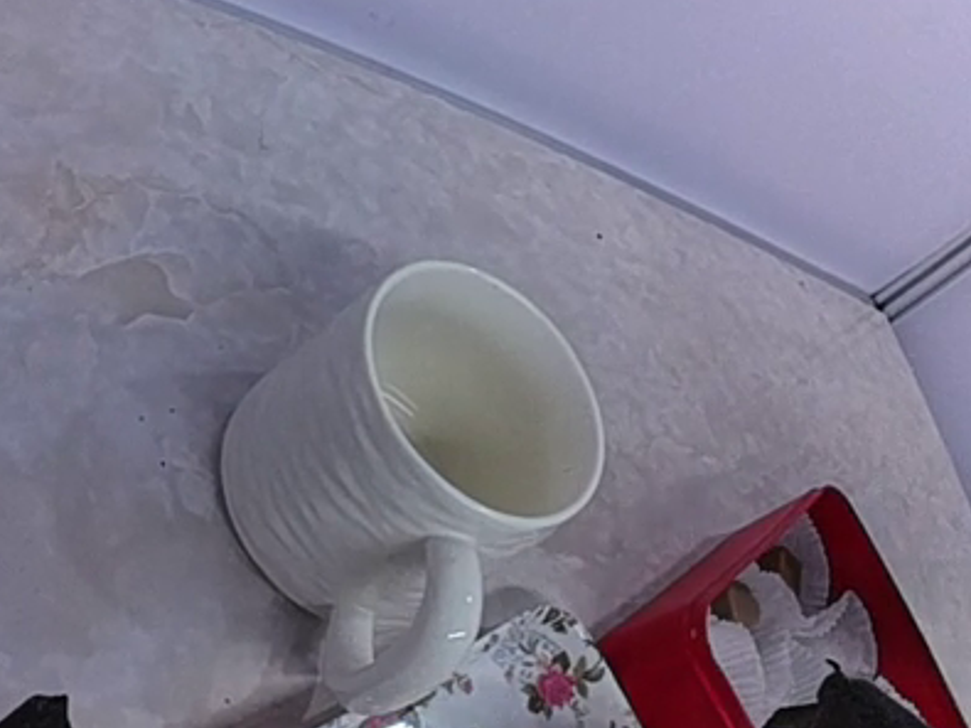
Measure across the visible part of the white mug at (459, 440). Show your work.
Actual size: about 12.2 cm
Endpoints: (280, 589), (570, 350)
Size in the image = sqrt((570 - 280)^2 + (589 - 350)^2) = 376 px
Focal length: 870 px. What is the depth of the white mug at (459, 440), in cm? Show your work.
Distance = focal length * actual size / size in the image = 870 * 12.2 / 376 = 28.2 cm
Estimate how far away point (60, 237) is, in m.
0.289
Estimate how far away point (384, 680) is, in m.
0.219
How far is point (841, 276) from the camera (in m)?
0.837
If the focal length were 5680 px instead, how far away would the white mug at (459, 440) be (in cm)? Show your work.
Distance = focal length * actual size / size in the image = 5680 * 12.2 / 376 = 184.3 cm
